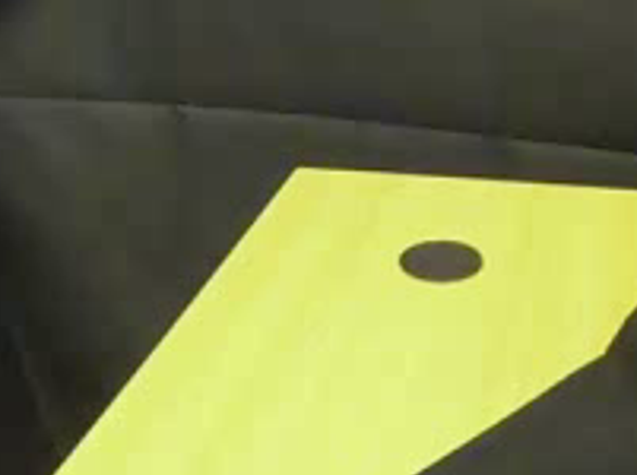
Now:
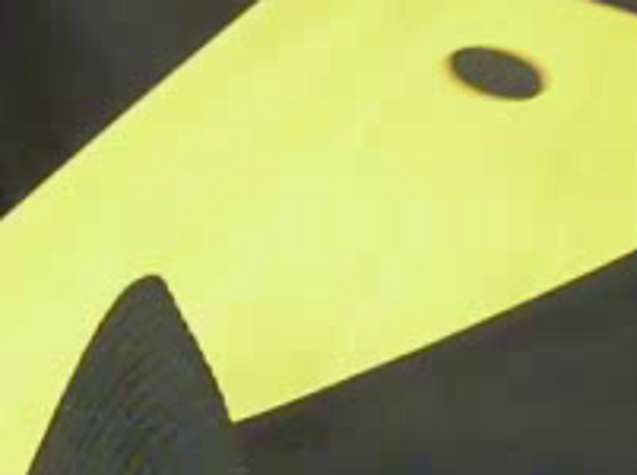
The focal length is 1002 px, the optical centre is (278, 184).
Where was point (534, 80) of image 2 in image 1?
[473, 260]
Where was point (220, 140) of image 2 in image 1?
[236, 356]
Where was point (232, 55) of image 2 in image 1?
[230, 286]
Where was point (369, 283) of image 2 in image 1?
[372, 441]
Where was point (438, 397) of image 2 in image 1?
out of view
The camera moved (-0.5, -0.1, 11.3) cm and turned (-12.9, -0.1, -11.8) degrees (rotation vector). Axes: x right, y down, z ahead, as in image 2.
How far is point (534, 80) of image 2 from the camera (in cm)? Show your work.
Same point in image 1: (473, 260)
Lens distortion: too large to triangulate
Depth by eye: about 46.9 cm
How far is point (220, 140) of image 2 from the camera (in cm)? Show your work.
Same point in image 1: (236, 356)
Lens distortion: too large to triangulate
Depth by eye: about 39.5 cm
